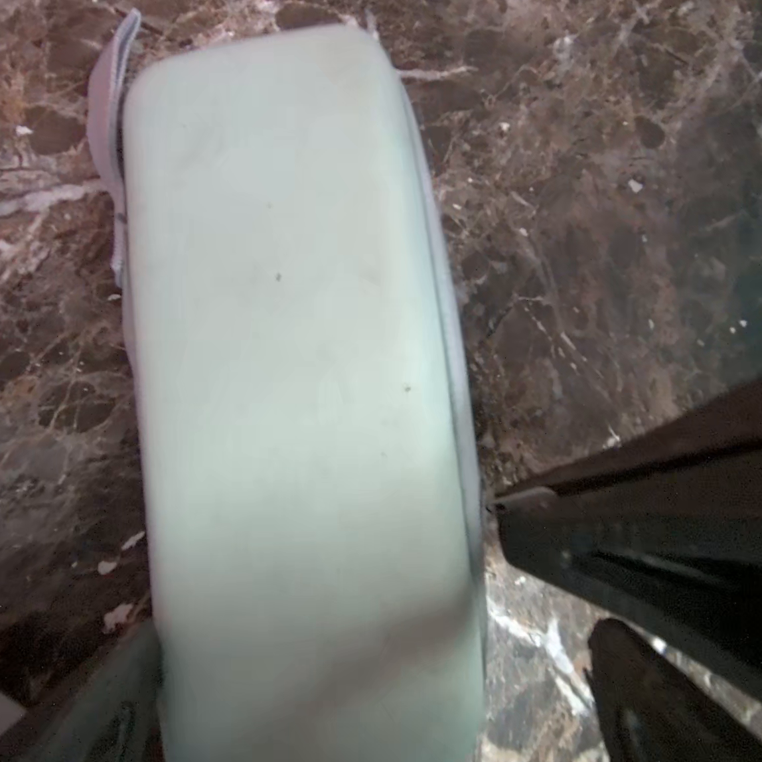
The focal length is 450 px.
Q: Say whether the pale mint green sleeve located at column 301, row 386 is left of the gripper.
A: yes
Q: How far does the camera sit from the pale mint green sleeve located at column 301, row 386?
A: The camera is 3.9 inches from the pale mint green sleeve located at column 301, row 386.
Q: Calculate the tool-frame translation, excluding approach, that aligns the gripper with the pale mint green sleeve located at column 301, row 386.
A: The alignment correction needed for the pale mint green sleeve located at column 301, row 386 in gripper coordinates is 0.6 inches left and 1.7 inches up.
